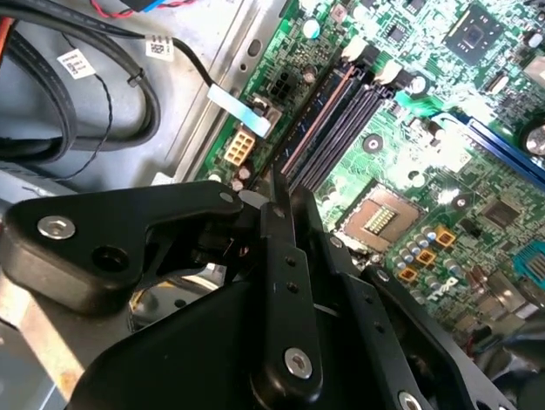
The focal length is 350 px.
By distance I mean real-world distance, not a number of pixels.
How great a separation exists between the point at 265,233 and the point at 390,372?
2.04 inches

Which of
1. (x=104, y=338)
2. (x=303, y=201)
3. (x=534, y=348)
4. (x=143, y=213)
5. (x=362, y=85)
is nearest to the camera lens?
(x=104, y=338)

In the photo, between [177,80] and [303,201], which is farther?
[177,80]

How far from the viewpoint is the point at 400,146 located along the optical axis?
0.203 m

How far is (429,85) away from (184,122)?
142 millimetres

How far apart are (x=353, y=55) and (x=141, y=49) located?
0.367ft

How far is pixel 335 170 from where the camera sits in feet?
0.690

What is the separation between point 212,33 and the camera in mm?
186

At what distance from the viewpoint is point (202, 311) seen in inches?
2.89

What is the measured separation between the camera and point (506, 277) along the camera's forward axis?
0.806ft

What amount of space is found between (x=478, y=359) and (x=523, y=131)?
0.483ft

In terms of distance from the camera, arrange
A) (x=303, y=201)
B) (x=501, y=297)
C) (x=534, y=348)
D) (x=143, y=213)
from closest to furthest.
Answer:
(x=143, y=213), (x=303, y=201), (x=534, y=348), (x=501, y=297)

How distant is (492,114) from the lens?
7.61 inches

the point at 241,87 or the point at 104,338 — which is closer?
the point at 104,338

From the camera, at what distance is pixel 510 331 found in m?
0.240

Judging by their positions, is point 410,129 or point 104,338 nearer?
point 104,338

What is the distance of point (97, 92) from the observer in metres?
0.198

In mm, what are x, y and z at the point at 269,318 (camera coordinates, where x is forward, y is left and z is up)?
(69, 1, -23)

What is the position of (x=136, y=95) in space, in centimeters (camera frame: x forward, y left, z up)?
(20.1, 8.0, 6.4)

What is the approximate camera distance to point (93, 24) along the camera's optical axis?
16.1 cm

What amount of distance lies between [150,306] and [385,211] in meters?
0.199

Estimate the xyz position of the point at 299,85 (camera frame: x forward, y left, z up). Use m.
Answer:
(0.185, -0.014, 0.064)

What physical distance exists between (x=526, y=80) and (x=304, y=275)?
7.18 inches
